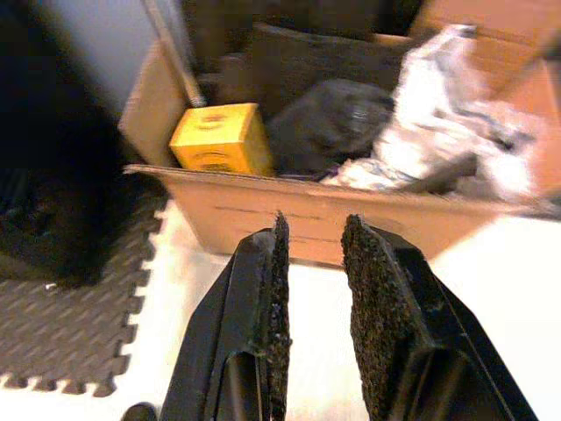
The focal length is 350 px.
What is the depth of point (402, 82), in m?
0.400
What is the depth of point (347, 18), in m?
0.390
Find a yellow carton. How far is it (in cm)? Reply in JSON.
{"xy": [220, 141], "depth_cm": 42.8}
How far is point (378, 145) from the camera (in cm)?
45.4
